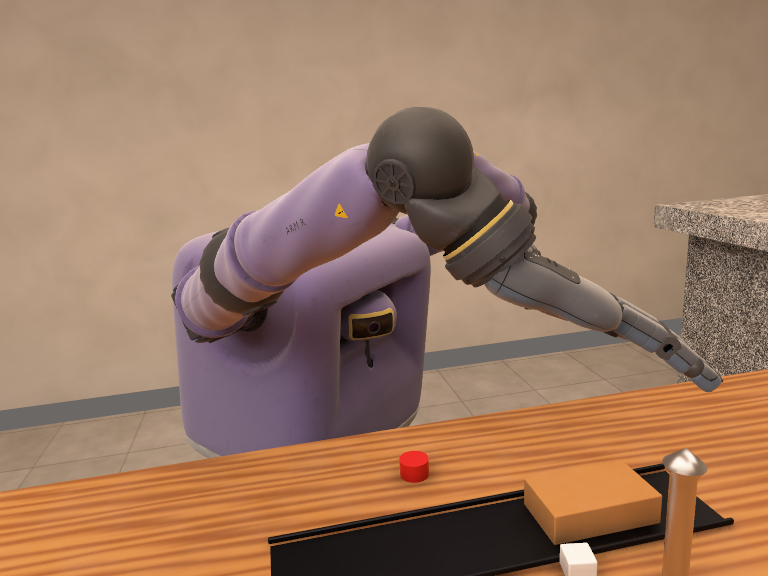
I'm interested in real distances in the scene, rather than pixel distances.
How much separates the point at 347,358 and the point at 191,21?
2.682 metres

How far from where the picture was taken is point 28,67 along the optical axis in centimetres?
291.8

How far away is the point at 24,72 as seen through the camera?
292.0 centimetres

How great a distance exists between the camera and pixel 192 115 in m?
3.130

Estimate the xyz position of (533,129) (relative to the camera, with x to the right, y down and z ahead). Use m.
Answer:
(0.924, -0.979, 3.549)

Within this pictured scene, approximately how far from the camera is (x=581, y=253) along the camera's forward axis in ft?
12.550

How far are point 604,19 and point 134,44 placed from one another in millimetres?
2700

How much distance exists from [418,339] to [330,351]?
1.013 ft

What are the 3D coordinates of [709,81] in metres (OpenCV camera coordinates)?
(2.106, -1.336, 3.717)

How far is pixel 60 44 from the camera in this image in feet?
9.589

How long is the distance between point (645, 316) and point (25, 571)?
637 mm

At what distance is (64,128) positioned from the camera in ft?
9.901

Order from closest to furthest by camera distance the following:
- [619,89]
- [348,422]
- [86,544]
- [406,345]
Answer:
[86,544]
[348,422]
[406,345]
[619,89]

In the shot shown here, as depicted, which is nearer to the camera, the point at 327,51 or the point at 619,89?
the point at 327,51

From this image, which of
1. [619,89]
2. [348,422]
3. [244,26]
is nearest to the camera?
[348,422]

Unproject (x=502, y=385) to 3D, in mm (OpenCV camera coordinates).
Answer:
(664, 546, 3220)

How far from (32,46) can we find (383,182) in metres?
3.302

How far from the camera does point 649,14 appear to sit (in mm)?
3526

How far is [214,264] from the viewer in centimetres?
56.0

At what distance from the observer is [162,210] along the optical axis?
10.551 ft

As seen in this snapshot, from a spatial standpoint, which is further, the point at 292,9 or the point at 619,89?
the point at 619,89

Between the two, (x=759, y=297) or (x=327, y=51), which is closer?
(x=759, y=297)

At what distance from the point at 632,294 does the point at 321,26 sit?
267.5cm
